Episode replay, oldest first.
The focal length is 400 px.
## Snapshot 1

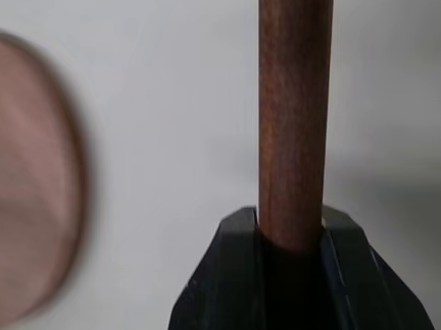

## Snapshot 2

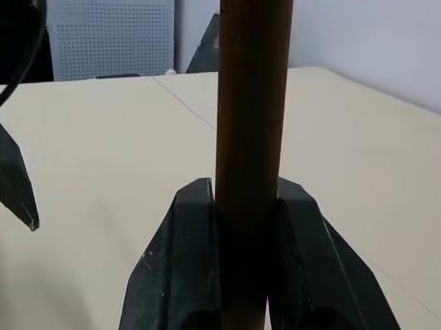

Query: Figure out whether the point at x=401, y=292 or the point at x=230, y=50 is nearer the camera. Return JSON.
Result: {"answer": "point at x=230, y=50"}
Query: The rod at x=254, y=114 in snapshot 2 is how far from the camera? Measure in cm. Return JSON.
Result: {"answer_cm": 7.0}
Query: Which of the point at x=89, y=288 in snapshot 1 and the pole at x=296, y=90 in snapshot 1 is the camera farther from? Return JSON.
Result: {"answer": "point at x=89, y=288 in snapshot 1"}
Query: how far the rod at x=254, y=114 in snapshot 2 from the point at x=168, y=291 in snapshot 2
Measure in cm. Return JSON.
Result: {"answer_cm": 3.3}
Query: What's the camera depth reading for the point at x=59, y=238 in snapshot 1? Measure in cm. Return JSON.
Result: {"answer_cm": 17.4}
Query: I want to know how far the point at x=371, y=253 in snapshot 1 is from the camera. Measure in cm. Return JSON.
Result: {"answer_cm": 7.0}
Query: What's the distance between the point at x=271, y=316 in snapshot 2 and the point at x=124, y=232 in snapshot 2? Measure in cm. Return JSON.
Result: {"answer_cm": 23.1}
